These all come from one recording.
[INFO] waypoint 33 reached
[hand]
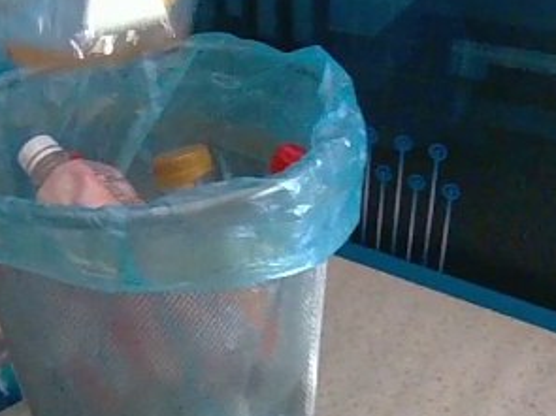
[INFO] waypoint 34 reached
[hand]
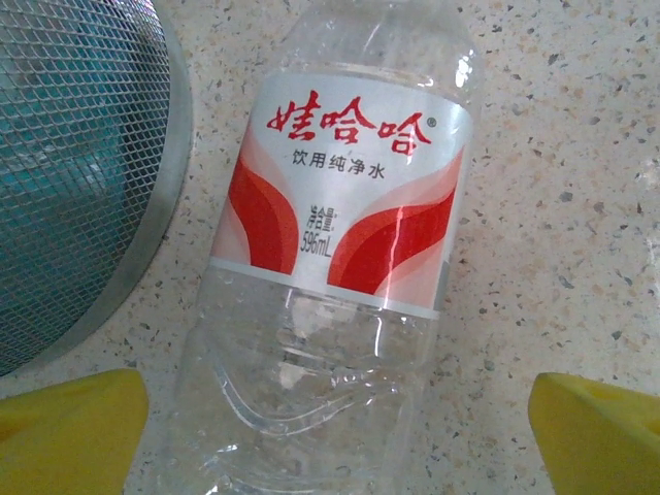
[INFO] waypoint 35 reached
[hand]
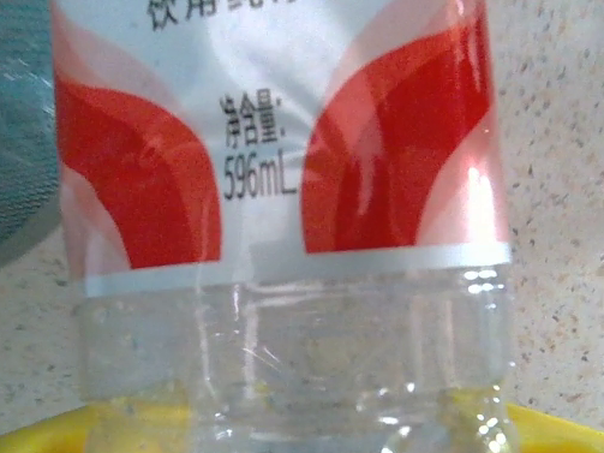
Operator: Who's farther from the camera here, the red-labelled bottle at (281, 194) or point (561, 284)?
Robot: Point (561, 284) sits farther back.
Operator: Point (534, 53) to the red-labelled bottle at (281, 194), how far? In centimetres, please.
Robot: Around 18 cm, point to point.
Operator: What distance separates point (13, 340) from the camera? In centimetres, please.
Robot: About 20 cm from the camera.
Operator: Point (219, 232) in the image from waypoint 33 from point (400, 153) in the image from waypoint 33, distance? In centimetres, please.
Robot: Roughly 44 cm in a straight line.
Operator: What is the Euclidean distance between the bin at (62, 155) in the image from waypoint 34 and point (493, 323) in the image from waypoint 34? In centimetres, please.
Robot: Around 14 cm.
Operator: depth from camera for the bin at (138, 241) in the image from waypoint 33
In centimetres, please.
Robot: Depth: 34 cm.
